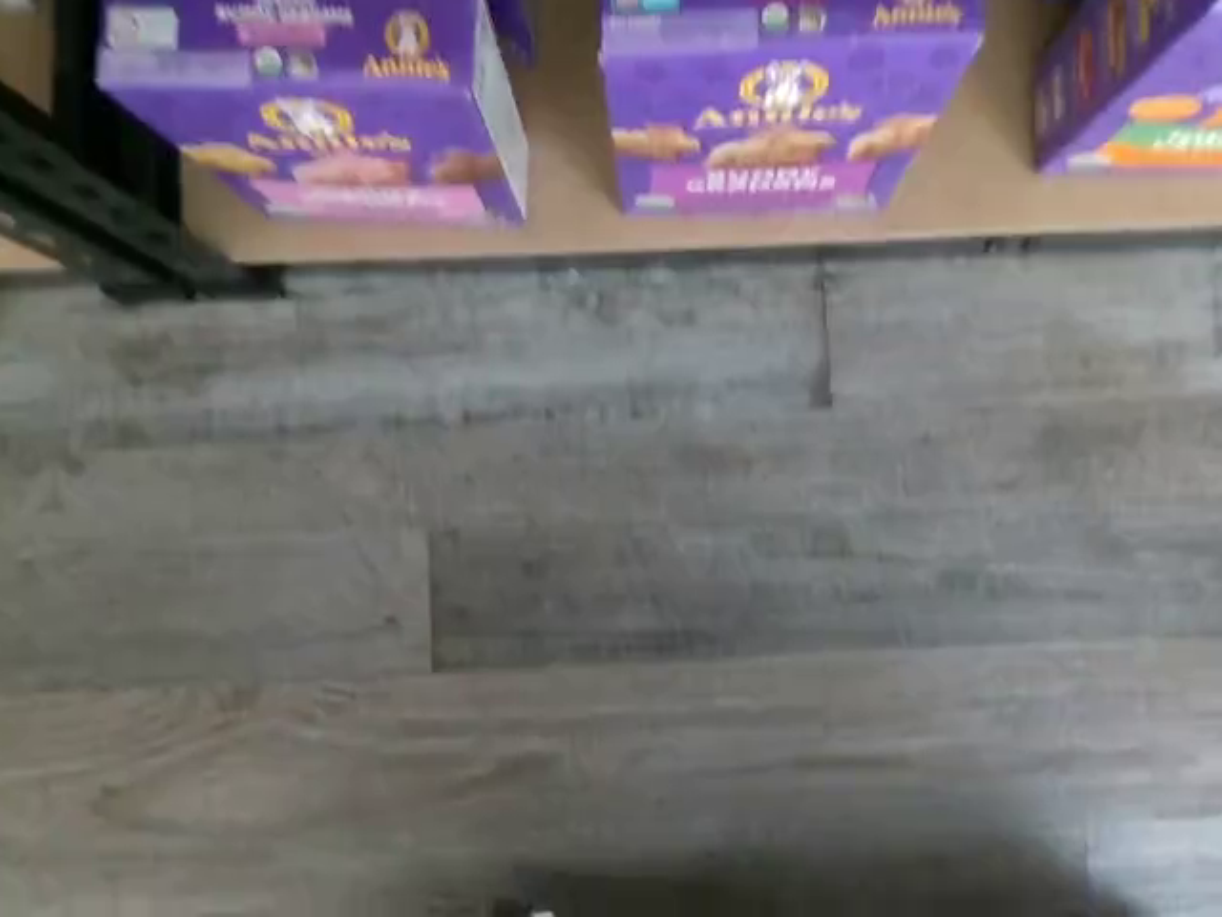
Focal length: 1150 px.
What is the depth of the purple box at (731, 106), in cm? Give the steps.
True size ≈ 13.6 cm
Opposite edges: (610, 106), (944, 106)
Size in the image = 944 - 610 = 334 px
Depth = focal length × true size / size in the image = 1150 × 13.6 / 334 = 46.8 cm
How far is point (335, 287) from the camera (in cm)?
69.3
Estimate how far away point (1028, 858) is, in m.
0.648
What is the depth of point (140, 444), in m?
0.688
